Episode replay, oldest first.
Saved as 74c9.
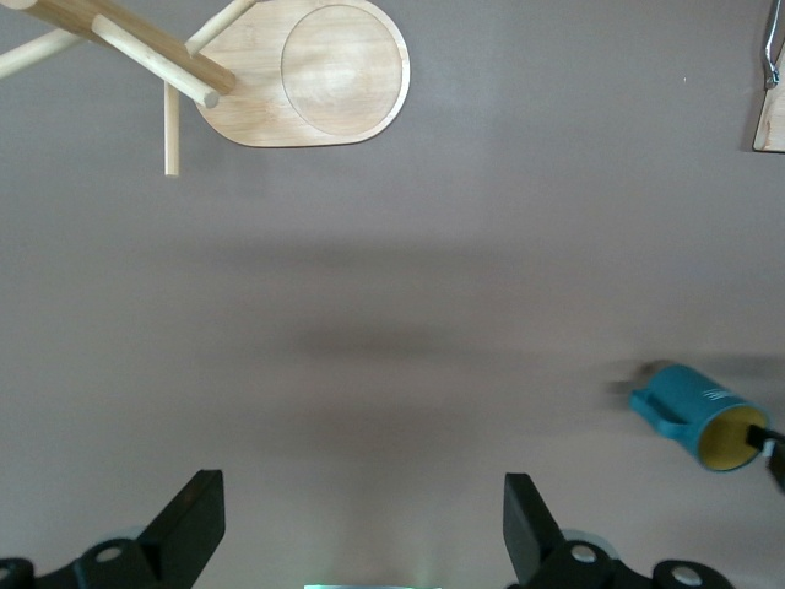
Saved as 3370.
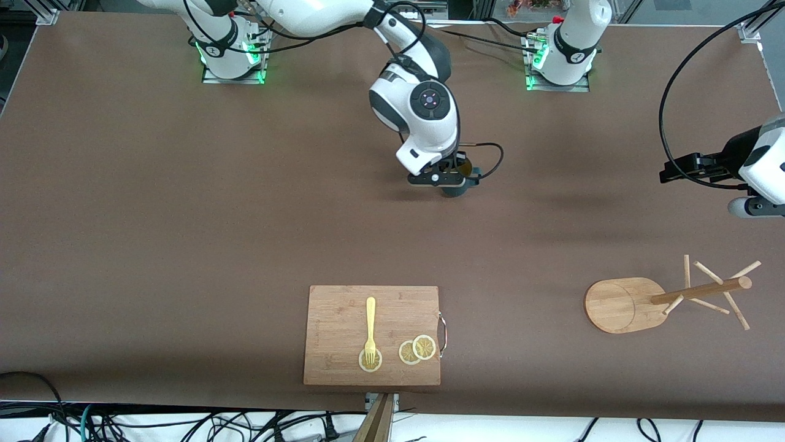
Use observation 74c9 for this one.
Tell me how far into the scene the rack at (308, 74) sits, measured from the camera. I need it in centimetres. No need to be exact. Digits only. 47
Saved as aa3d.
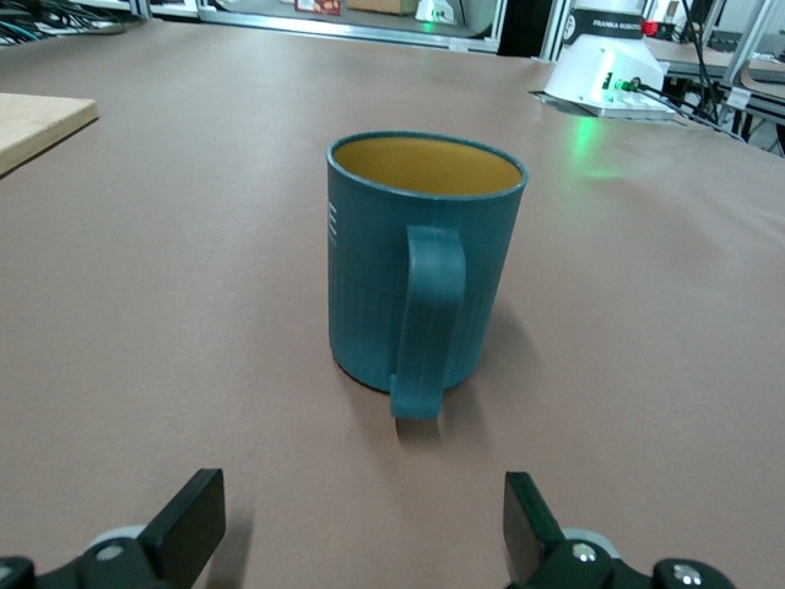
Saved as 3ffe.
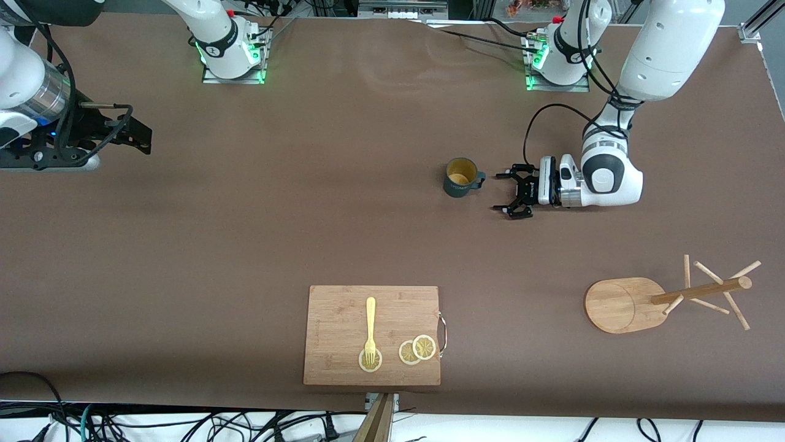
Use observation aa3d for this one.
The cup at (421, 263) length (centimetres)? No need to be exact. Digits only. 12
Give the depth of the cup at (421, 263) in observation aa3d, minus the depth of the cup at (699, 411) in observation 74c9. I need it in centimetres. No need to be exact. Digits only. -32
